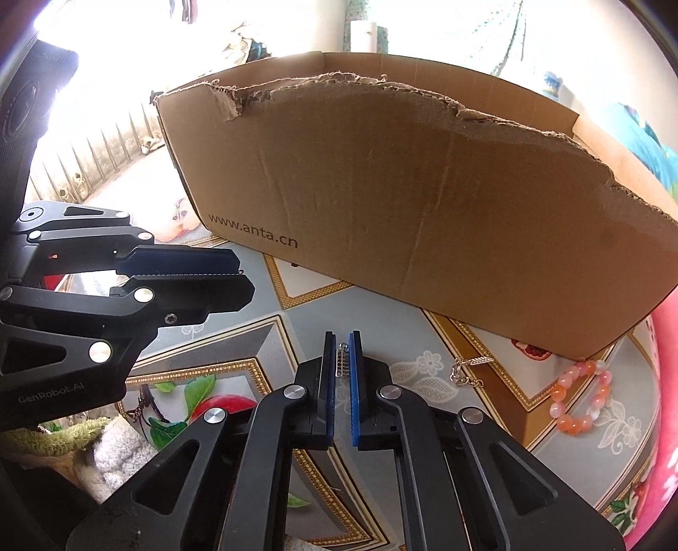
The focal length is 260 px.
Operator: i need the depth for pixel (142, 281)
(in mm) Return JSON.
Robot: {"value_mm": 82}
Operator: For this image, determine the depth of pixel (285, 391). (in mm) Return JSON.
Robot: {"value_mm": 82}
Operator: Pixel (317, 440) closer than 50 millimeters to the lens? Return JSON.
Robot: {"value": false}
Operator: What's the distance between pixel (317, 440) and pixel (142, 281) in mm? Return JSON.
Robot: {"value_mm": 90}
